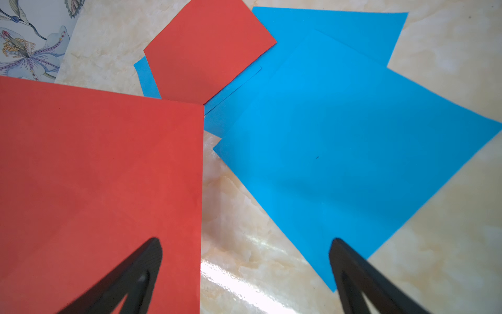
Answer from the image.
**Question:** does the gripper need to shift left to line up with the red paper @ [102, 155]
Answer yes or no.
**Answer:** yes

**Question:** What left-right and up-down translation of the end effector aligns it with the blue paper @ [346, 144], leaving depth alone? In cm, please.
**Answer:** right by 10.1 cm; up by 1.4 cm

